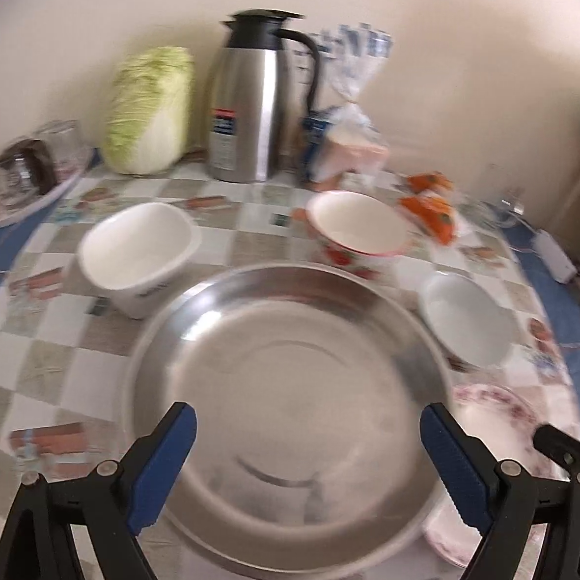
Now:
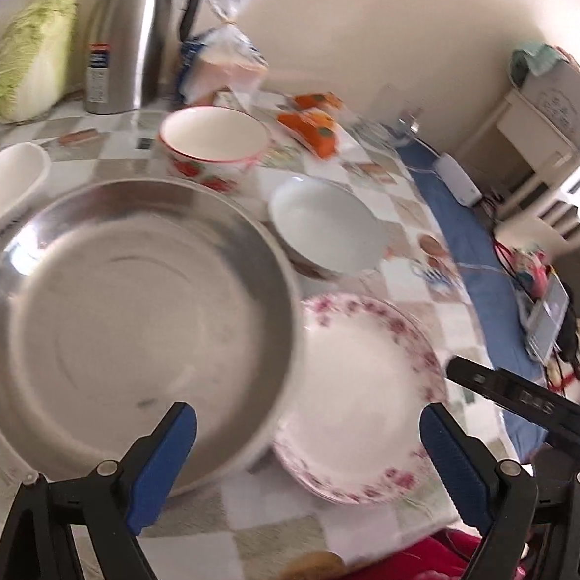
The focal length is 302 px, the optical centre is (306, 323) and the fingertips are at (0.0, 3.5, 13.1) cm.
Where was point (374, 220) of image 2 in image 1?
[502, 314]
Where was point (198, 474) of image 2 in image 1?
[354, 554]
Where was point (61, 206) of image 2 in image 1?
[223, 282]
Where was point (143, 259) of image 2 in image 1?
[306, 345]
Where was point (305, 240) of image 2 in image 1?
[446, 333]
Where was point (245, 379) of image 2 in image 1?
[404, 465]
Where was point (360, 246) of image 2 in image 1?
[489, 339]
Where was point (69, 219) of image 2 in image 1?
[228, 296]
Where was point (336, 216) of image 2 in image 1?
[468, 309]
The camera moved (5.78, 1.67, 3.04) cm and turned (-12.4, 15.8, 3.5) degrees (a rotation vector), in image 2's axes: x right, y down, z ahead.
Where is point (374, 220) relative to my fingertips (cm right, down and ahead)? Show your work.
In image 1: (502, 314)
Lens distortion: too large to triangulate
Estimated depth ≈ 28.4 cm
Right of the camera ≈ 6.9 cm
Down from the camera ≈ -10.2 cm
From the fingertips = (right, down, depth) − fingertips = (6.9, -10.2, 28.4) − (0.0, 3.5, 13.1) = (6.9, -13.7, 15.3) cm
Between the fingers? no
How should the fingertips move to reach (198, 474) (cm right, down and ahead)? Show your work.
In image 1: (354, 554)
Lens distortion: too large to triangulate
Estimated depth ≈ 13.6 cm
Right of the camera ≈ -5.6 cm
Down from the camera ≈ 7.9 cm
From the fingertips = (right, down, depth) − fingertips = (-5.6, 7.9, 13.6) − (0.0, 3.5, 13.1) = (-5.6, 4.4, 0.5) cm
Between the fingers? no
